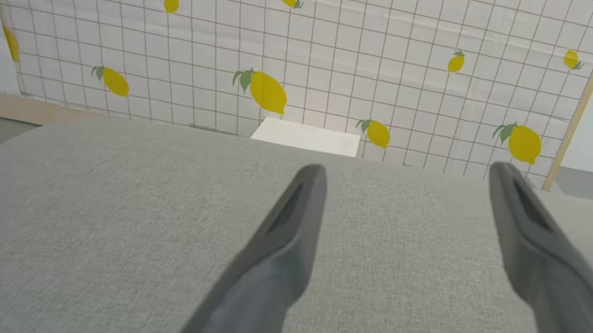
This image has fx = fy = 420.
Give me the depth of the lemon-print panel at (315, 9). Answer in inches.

32.5 in

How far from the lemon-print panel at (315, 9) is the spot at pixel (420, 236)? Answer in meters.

0.631 m

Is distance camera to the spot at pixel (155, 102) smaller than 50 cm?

No

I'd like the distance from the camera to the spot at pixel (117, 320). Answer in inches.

9.9 in

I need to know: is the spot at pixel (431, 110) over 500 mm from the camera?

Yes

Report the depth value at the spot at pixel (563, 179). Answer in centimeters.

104.9 cm

